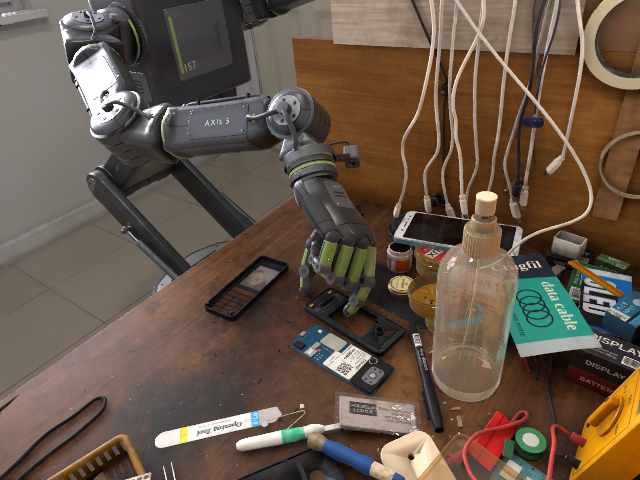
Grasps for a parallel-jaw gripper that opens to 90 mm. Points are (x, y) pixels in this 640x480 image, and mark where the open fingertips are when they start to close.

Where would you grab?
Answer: [[228, 280], [271, 295]]

